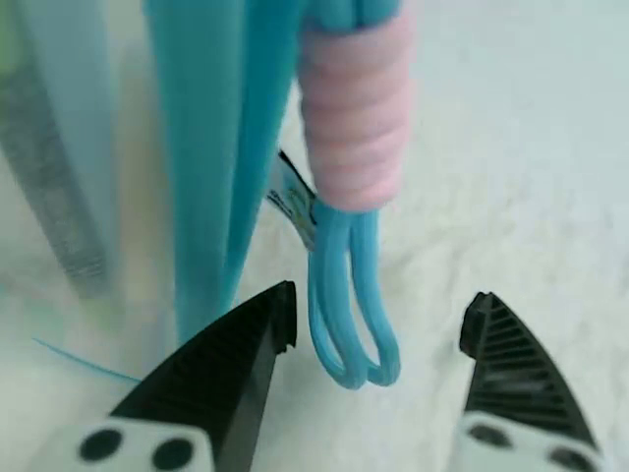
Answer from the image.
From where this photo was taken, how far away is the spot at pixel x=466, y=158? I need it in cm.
22.2 centimeters

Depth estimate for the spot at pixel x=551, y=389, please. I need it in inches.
3.3 inches

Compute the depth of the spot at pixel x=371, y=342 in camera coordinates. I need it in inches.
7.2 inches

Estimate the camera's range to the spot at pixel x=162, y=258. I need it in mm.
204 millimeters

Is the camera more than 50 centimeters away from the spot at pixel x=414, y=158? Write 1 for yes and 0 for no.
0

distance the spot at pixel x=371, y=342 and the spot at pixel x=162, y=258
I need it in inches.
4.0 inches

